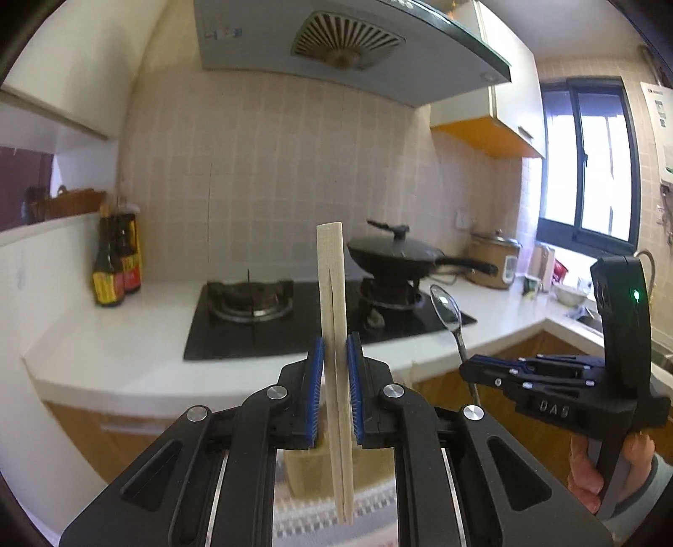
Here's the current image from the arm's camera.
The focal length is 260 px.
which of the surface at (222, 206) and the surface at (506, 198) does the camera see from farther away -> surface at (506, 198)
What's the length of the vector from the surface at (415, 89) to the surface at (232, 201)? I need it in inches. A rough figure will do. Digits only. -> 32
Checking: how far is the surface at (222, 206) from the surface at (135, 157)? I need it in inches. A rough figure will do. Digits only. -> 15
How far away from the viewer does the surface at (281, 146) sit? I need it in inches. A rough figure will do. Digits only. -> 32
